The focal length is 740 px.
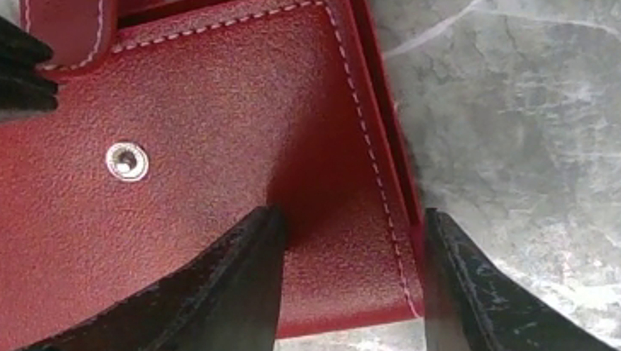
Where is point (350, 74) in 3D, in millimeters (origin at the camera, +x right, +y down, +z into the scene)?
(8, -19, 137)

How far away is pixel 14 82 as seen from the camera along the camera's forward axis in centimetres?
12.2

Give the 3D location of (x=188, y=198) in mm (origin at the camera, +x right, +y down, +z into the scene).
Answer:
(-24, 5, 154)

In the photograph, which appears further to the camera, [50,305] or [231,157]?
[50,305]

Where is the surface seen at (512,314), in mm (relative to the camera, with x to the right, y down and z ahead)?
(25, 17, 89)

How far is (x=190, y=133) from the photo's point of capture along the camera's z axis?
5.82 inches

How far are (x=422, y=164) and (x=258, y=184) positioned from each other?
0.035m

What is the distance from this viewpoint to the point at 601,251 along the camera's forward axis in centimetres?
15.5

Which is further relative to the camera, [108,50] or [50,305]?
[50,305]

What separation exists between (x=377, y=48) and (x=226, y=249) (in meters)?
0.052

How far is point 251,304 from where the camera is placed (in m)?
0.116

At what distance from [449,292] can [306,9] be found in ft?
0.199

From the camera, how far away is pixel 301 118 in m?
0.142

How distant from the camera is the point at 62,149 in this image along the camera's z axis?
0.154 metres

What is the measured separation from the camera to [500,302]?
0.093 meters

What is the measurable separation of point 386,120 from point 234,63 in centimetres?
3.2

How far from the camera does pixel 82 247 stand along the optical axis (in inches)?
6.40

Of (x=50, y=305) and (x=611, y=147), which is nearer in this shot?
(x=611, y=147)

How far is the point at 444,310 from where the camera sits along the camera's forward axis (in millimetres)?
102

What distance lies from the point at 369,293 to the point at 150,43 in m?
0.067
